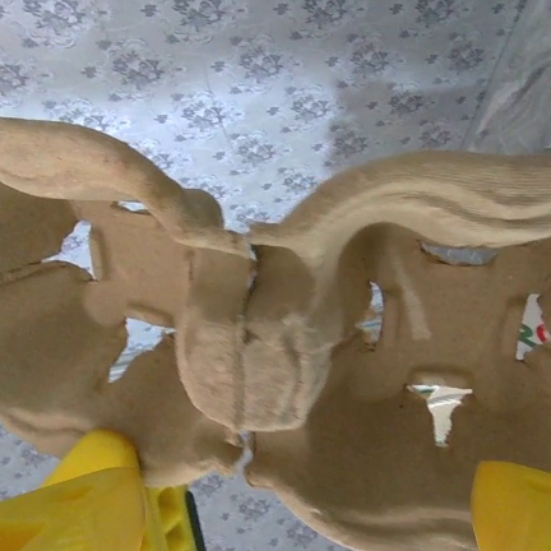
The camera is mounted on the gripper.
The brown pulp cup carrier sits 4.4 inches from the camera.
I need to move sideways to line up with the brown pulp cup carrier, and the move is 0.3 inches left.
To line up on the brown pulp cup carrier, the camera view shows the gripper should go up.
